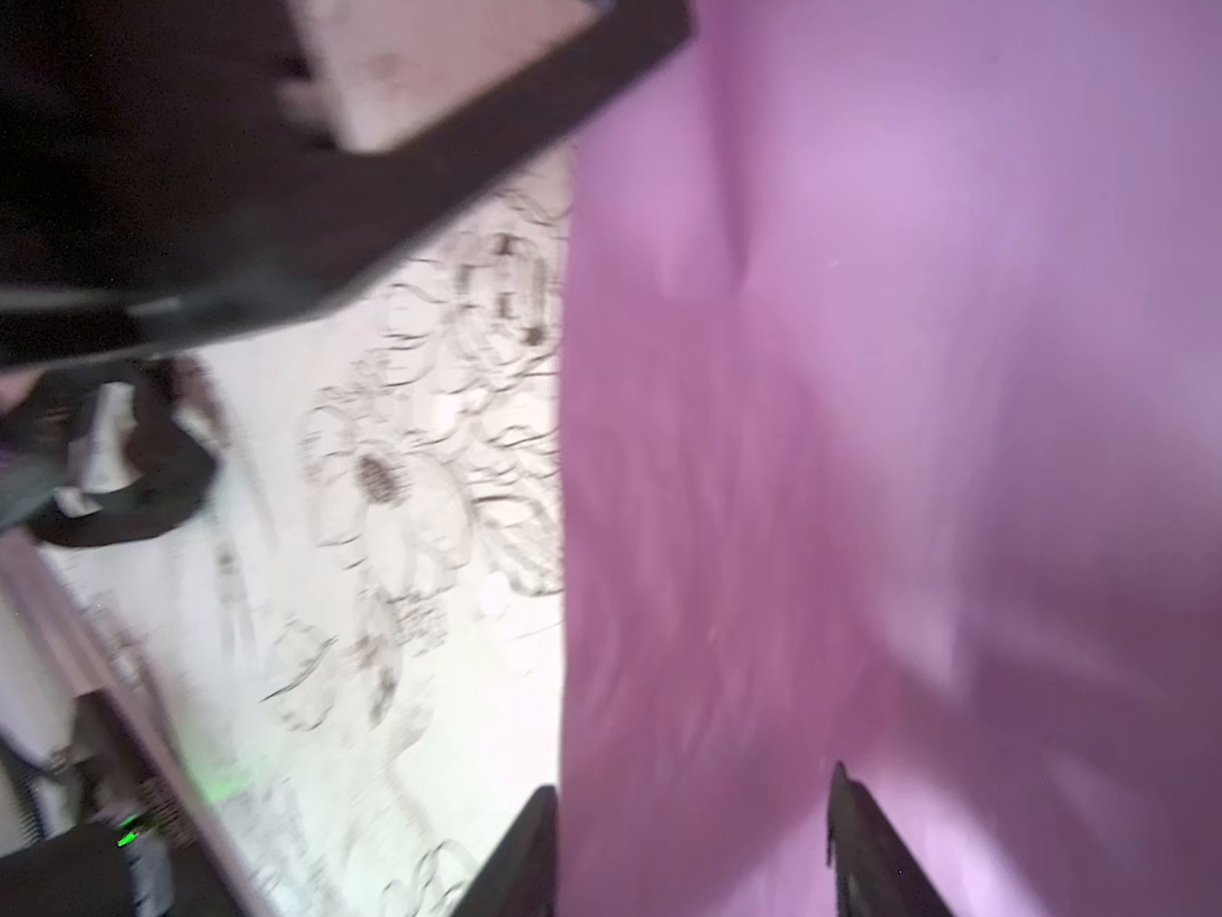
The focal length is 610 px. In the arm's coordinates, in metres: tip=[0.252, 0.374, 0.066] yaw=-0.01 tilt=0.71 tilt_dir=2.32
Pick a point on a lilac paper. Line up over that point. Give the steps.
Lilac paper: pixel (1206, 260)
Spot straight below the gripper: (804, 713)
Offset right in the image ≈ 0.072 m
Offset up in the image ≈ 0.083 m
Image right, in the arm's axes = (cos(yaw), sin(yaw)) = (cos(-0.01), sin(-0.01)) = (1.000, -0.010)
Image up, in the arm's axes = (-sin(yaw), cos(yaw)) = (0.010, 1.000)
Move = offset right · image right + offset up · image up = 0.072 · (1.000, -0.010) + 0.083 · (0.010, 1.000) = (0.073, 0.082) m
Goal = tip + move = (0.252, 0.374) + (0.073, 0.082) = (0.325, 0.456) m
Length of the move = √(0.073² + 0.082²) = 0.110 m
Lined up already (within 0.02 m)? 0.110 ≥ 0.02, so no
